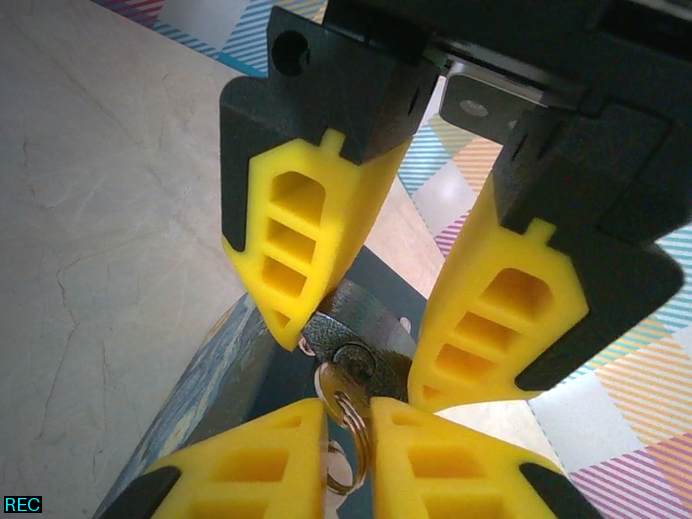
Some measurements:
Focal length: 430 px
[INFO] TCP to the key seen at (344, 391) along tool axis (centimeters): 0.8
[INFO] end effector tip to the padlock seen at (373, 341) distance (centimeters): 1.9
